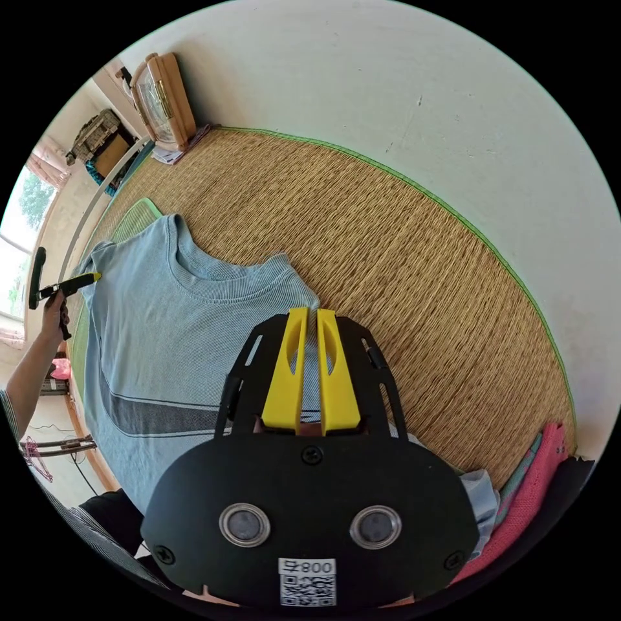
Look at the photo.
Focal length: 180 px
depth at the spot at pixel 296,207:
223mm
lens-to-spot at pixel 206,363 distance:
207mm
the spot at pixel 240,239 to the spot at pixel 374,202 straight line:
192mm
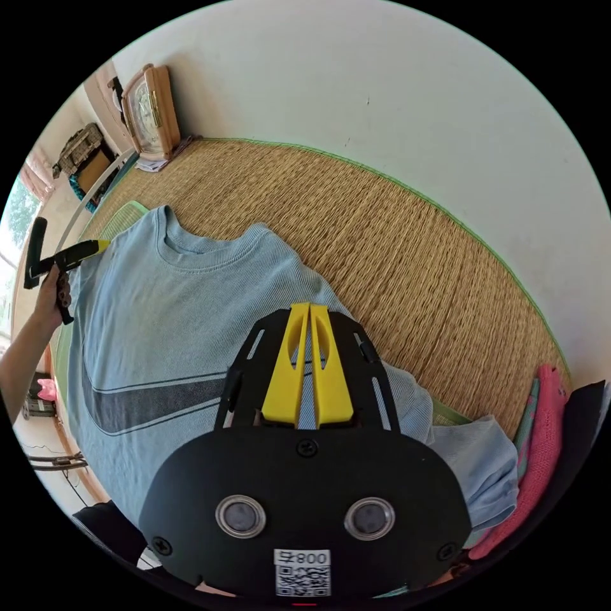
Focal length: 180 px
depth at the spot at pixel 228,210:
248mm
lens-to-spot at pixel 349,187 distance:
239mm
the spot at pixel 424,330 to the spot at pixel 216,189 straight line:
414mm
